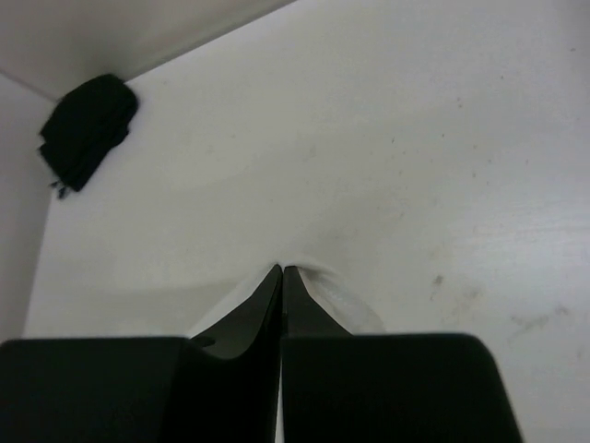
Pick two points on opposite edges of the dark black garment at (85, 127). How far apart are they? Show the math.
True size ≈ 21.6 cm
Edges: (51, 168), (123, 83)
Size in the image = √((123 − 51)² + (168 − 83)²) = 111 px
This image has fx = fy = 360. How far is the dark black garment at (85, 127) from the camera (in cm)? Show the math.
Distance = focal length × true size / size in the image = 360 × 21.6 / 111 = 70.1 cm
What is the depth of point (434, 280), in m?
0.34
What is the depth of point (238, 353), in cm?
6.6
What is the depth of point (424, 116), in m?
0.39
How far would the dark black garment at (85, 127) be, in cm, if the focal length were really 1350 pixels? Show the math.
Distance = focal length × true size / size in the image = 1350 × 21.6 / 111 = 262.7 cm
